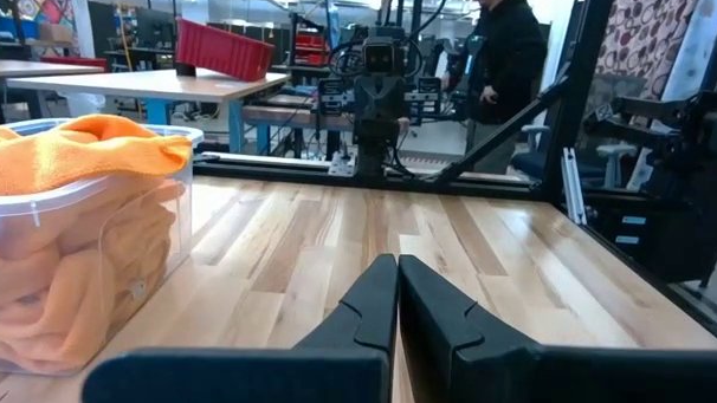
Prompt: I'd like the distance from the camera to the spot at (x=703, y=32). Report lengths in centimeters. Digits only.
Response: 226.4

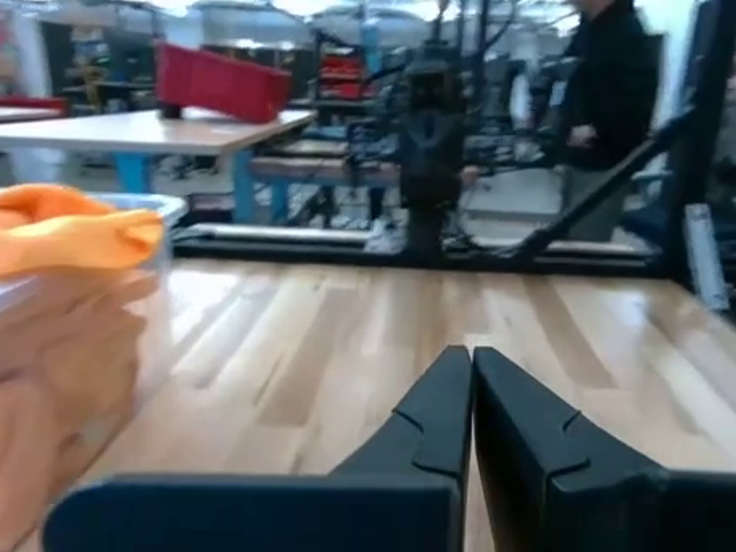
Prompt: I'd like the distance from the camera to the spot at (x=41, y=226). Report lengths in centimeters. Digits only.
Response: 29.5

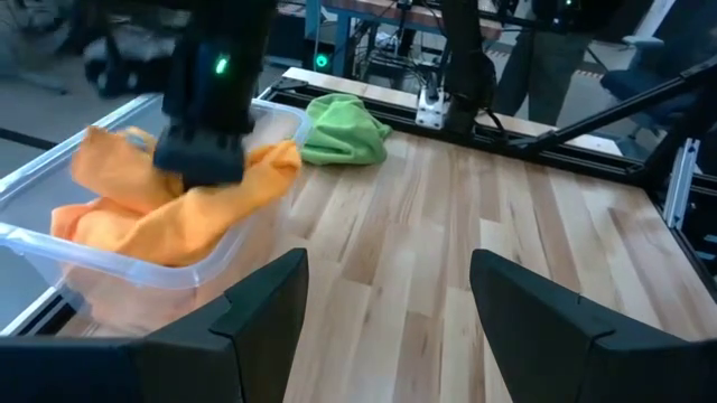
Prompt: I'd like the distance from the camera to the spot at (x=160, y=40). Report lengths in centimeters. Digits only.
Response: 24.2

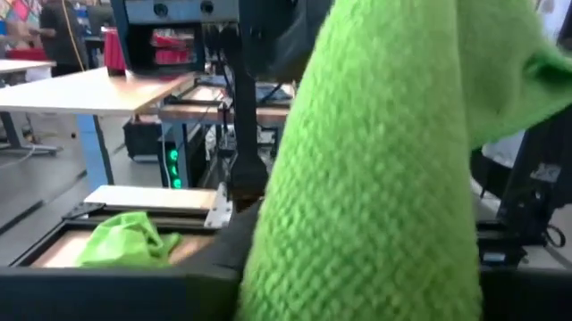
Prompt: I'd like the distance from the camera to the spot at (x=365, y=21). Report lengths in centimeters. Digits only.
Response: 6.4

